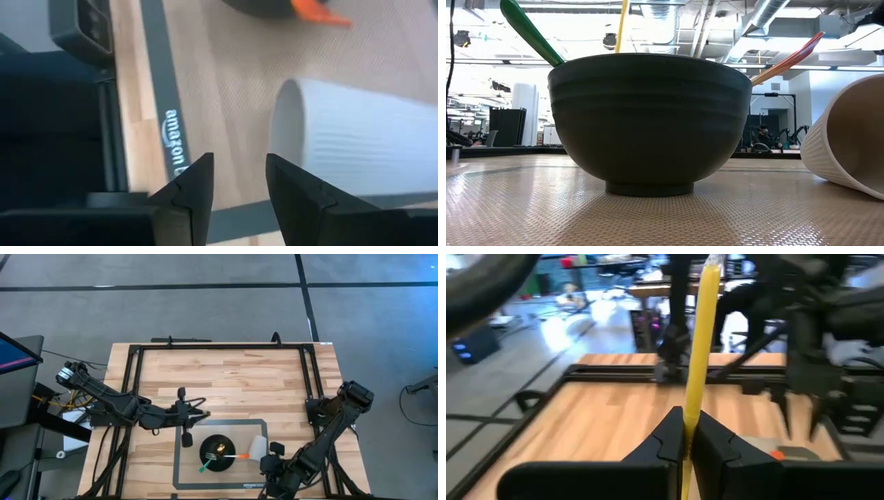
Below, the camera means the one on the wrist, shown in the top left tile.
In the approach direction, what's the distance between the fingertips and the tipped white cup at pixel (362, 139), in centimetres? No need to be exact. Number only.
2
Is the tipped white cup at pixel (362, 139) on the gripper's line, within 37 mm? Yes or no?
No
